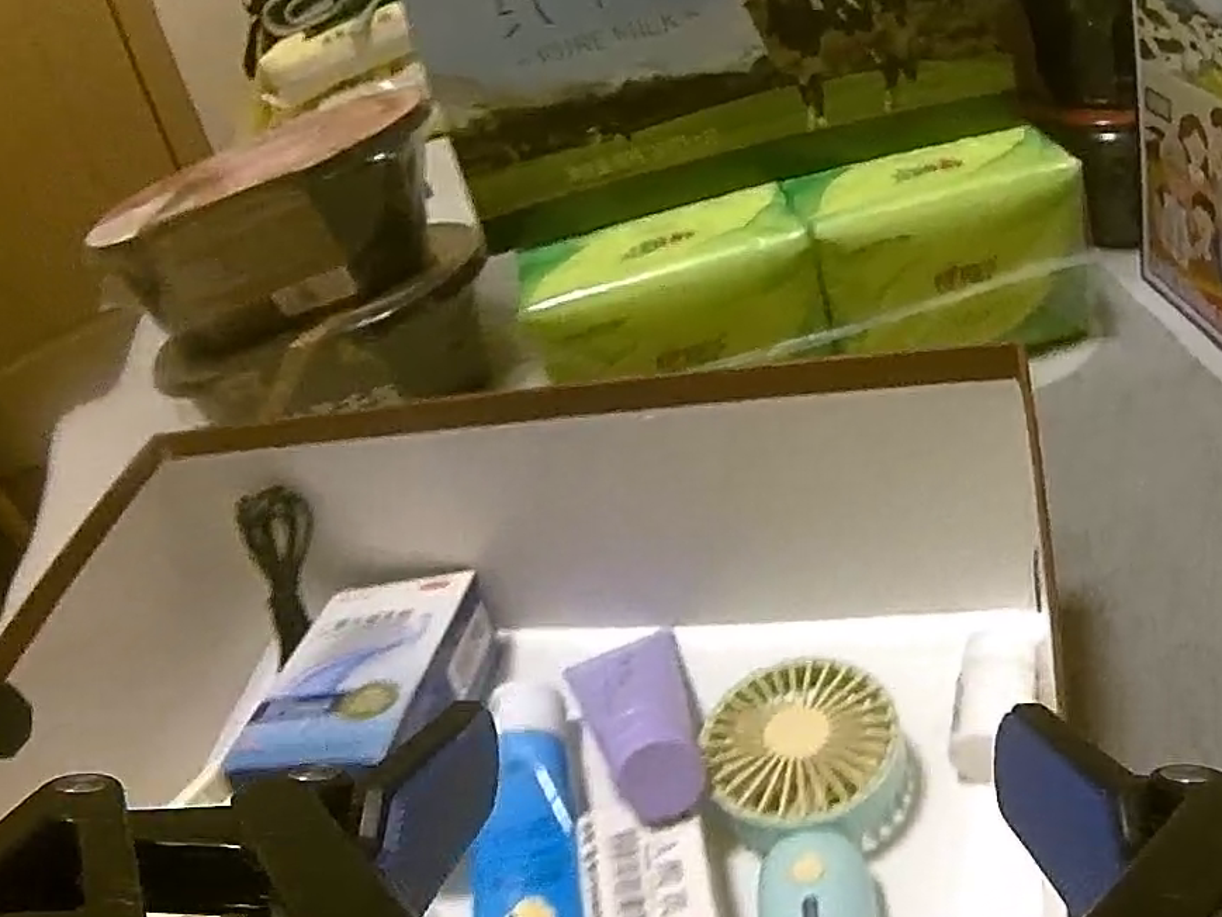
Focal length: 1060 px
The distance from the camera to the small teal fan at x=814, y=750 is 309 mm.
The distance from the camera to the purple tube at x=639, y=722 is 318 mm.
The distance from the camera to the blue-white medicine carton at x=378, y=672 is 340 mm.
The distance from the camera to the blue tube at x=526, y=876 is 316 mm.
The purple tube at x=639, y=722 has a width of 33 mm.
